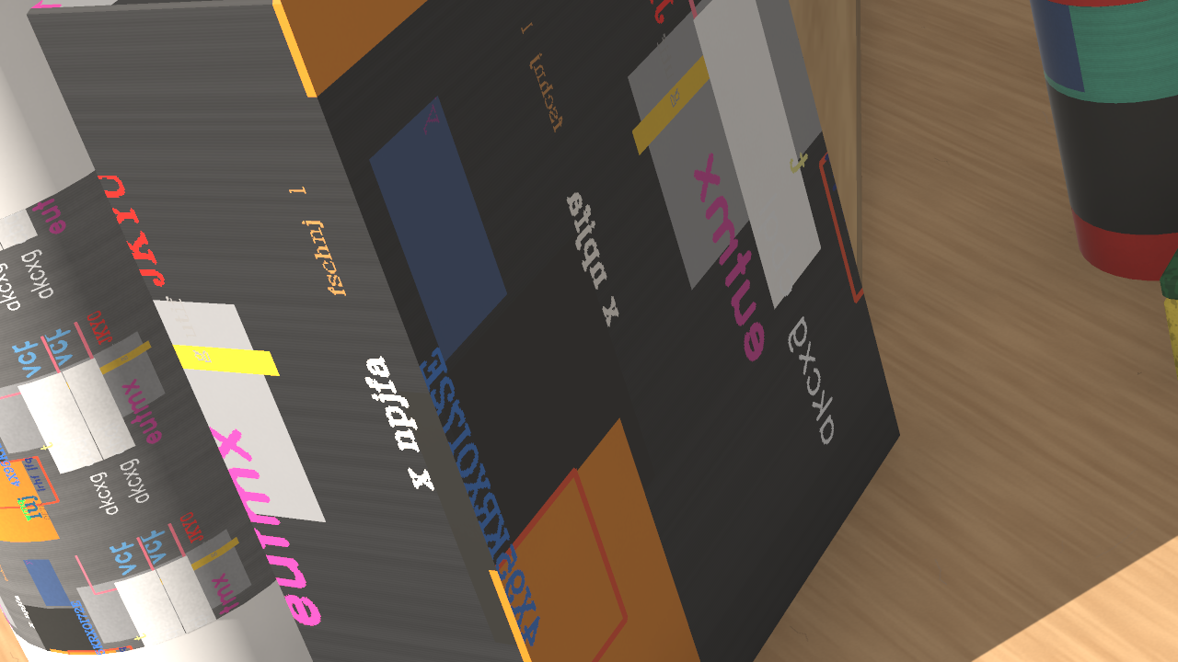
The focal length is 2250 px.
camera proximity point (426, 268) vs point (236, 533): point (426, 268)
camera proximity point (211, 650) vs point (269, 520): point (269, 520)
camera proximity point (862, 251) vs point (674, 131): point (674, 131)
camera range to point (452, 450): 42.8 cm
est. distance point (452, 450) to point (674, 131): 10.1 cm
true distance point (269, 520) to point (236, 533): 6.7 cm
